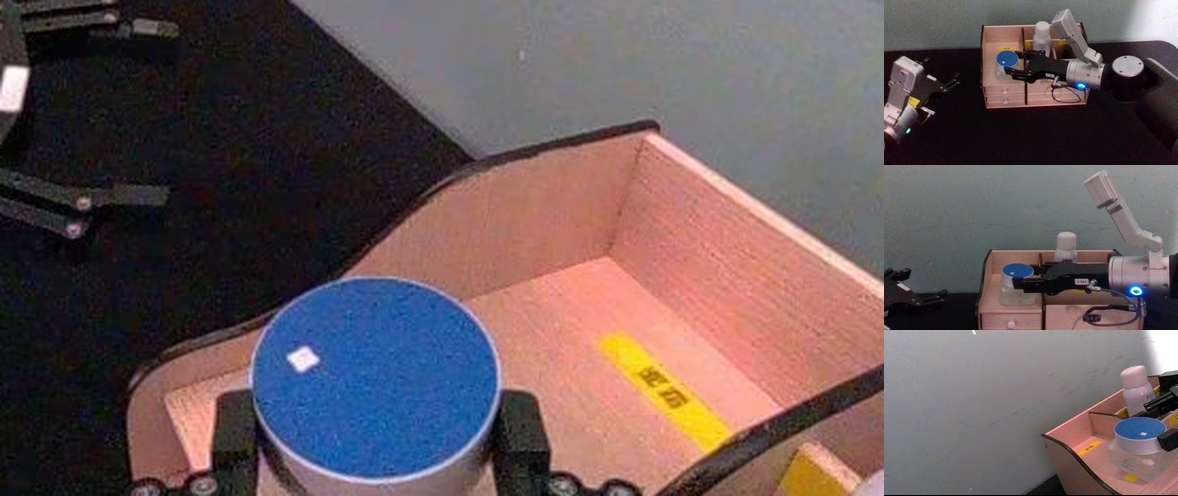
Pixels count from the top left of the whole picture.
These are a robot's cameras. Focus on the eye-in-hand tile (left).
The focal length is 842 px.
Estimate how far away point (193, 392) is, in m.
0.246
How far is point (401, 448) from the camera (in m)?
0.145
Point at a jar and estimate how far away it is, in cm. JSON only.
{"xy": [373, 394], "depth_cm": 15.1}
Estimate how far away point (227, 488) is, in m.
0.139
